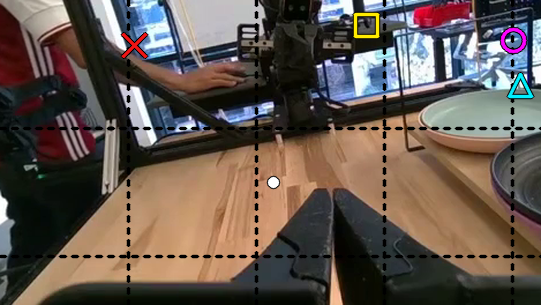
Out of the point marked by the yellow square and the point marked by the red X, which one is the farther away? The point marked by the red X
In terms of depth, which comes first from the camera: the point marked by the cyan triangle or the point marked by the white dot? The point marked by the white dot
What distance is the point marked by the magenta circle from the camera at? 3015 millimeters
